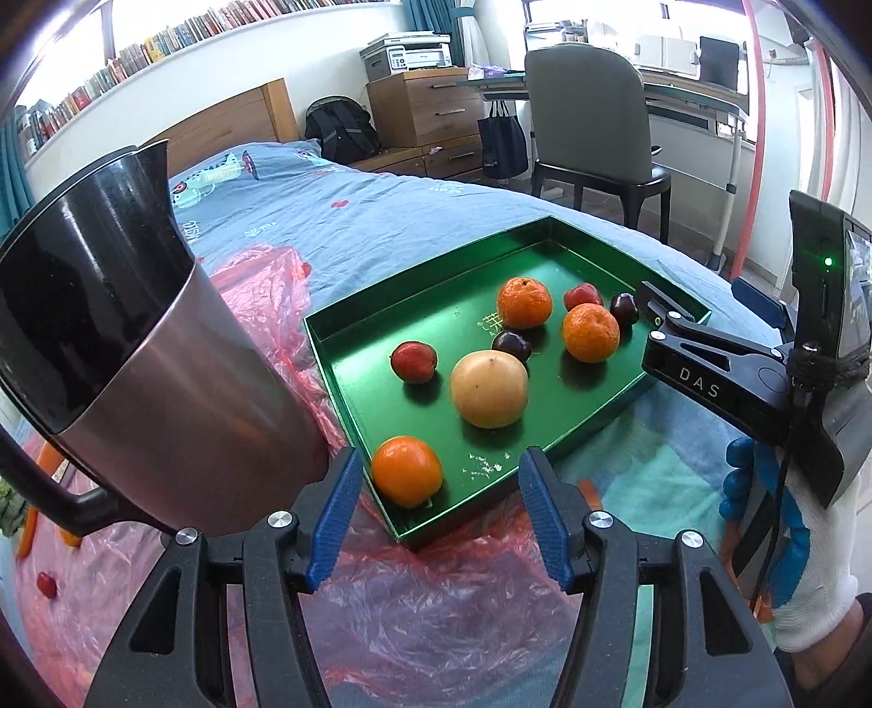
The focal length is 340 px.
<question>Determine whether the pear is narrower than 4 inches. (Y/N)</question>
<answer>Y</answer>
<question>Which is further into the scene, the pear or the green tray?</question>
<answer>green tray</answer>
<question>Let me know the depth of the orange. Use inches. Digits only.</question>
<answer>6.9</answer>
